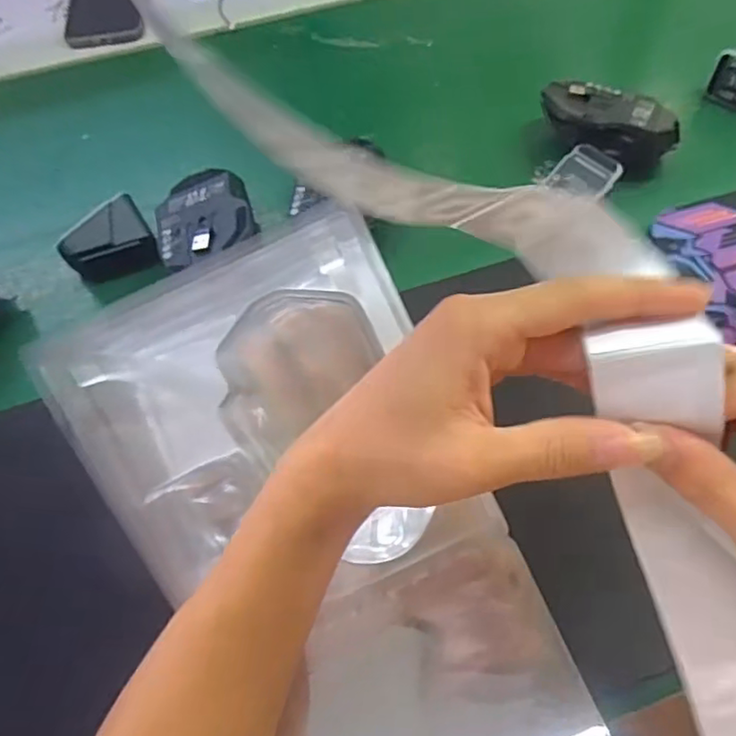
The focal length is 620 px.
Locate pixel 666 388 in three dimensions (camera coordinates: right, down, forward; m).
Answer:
(0.103, 0.007, 0.204)

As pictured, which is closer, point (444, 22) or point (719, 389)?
point (719, 389)

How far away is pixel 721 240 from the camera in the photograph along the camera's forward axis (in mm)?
470

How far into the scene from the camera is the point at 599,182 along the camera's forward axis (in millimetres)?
476

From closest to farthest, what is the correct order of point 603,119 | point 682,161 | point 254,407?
point 254,407 < point 603,119 < point 682,161

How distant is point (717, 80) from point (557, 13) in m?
0.30

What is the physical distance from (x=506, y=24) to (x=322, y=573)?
0.75 m

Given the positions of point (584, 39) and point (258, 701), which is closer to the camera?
point (258, 701)

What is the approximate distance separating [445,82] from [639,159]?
34.6 cm

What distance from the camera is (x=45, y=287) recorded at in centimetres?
52.0

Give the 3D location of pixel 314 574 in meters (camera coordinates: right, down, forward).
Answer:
(-0.021, 0.081, 0.240)

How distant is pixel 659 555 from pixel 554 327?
0.10m

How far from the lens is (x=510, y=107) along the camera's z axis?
2.716 ft

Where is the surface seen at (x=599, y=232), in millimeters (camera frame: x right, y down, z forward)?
(101, -59, 264)

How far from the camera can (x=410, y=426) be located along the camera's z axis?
212mm

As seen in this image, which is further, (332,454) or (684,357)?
(332,454)

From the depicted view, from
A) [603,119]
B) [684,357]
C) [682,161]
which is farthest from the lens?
[682,161]

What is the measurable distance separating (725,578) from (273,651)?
0.597 feet

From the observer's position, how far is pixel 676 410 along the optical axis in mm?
206

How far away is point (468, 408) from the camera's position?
0.21m

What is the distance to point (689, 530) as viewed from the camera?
231mm

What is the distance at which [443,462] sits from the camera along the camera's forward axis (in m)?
0.21

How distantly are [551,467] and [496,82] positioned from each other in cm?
73.1
